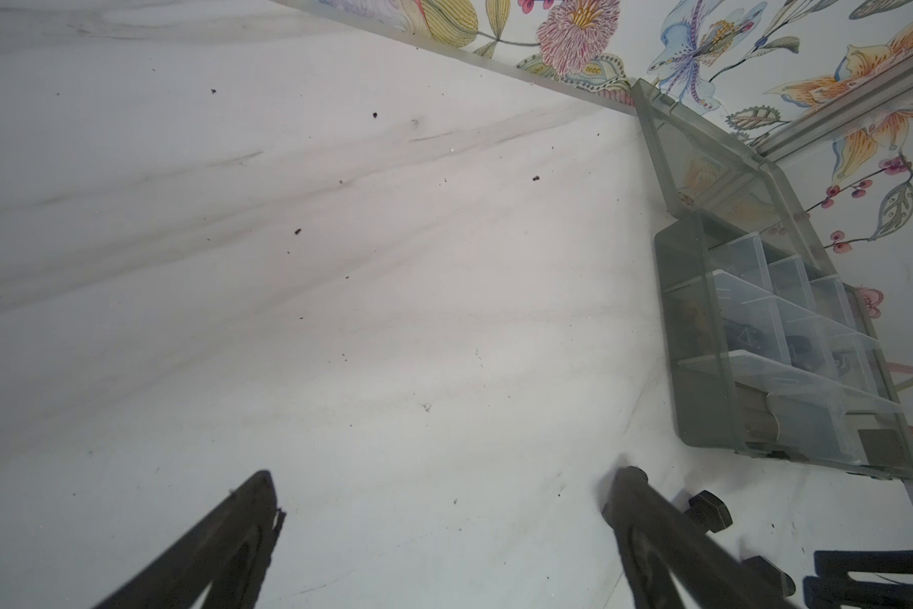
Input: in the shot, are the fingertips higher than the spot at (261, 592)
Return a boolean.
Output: true
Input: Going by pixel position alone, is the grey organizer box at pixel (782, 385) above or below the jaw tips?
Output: above
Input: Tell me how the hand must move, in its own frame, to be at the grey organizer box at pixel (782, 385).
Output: 31.2 cm to the right; 12.3 cm down; 18.3 cm forward
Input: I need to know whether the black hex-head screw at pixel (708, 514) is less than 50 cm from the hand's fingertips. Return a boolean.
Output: true
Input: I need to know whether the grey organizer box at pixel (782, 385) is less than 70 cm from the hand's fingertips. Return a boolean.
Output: true
